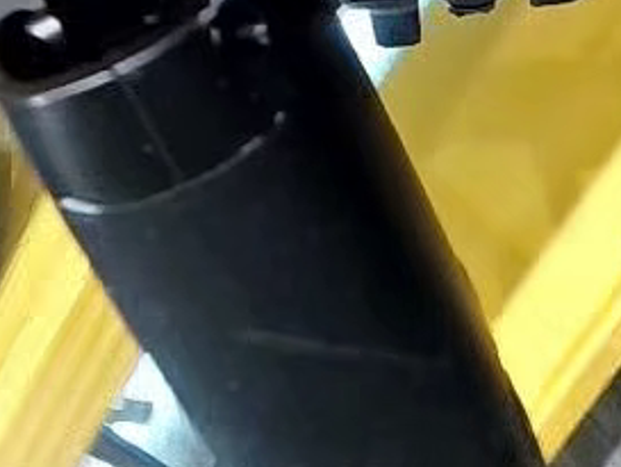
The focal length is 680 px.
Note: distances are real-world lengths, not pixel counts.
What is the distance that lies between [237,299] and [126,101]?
0.065ft

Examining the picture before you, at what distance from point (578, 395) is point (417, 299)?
53.3 cm

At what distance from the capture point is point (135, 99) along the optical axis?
0.172 ft

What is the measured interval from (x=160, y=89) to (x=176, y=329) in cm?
2.3

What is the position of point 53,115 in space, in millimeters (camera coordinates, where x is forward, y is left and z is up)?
(53, 19, 9)

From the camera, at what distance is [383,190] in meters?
0.062

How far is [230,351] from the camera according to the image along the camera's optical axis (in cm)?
6.5

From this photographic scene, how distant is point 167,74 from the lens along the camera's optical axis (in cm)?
5.2

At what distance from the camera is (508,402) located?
0.249ft

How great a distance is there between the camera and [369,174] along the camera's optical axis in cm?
6.1

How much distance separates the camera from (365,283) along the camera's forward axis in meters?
0.063

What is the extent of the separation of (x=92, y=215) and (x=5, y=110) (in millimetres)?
10

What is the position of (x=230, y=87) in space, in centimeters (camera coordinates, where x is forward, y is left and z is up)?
(5.4, 0.6, 1.2)

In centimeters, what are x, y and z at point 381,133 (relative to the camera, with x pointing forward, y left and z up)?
(6.3, -0.7, 0.9)

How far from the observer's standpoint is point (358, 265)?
0.202 ft

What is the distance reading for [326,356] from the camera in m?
0.065
